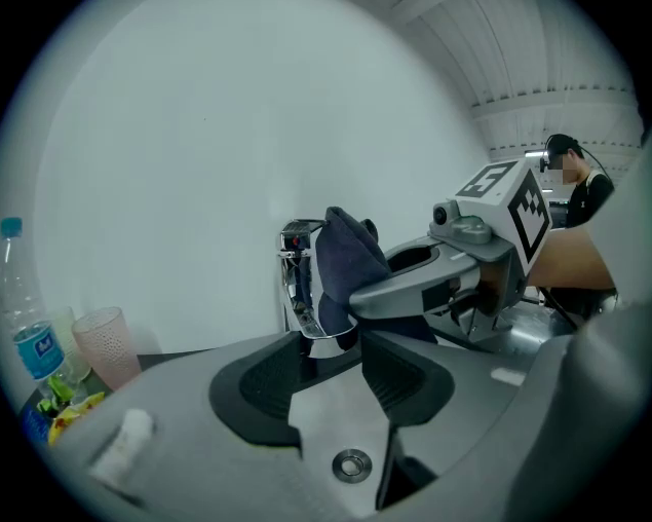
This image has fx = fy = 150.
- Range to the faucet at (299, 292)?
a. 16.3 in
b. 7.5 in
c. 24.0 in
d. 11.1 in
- b.
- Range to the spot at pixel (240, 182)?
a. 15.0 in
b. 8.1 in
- b.
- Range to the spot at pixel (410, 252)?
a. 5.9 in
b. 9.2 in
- a.
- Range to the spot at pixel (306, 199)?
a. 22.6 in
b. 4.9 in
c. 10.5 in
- c.
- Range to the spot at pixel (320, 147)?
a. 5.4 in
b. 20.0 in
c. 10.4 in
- c.
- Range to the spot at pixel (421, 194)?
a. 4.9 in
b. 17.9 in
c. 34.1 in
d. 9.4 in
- b.
